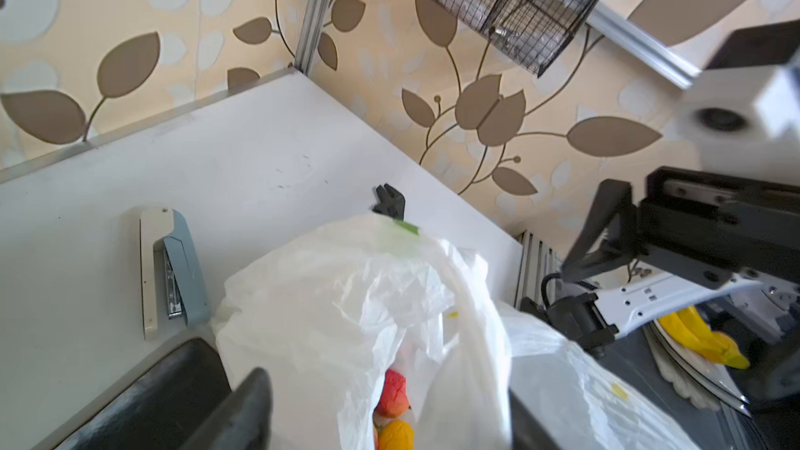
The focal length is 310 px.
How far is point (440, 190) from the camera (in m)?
0.745
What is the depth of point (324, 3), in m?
0.737
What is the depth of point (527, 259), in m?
0.725
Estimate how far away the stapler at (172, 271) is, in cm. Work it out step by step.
Actual size ≈ 13.2 cm
Edge pixels: (168, 208), (176, 317)
Apparent size = √((176 - 168)² + (317 - 208)²) = 109 px
Distance = focal length · actual size / apparent size = 310 · 13.2 / 109 = 37.5 cm
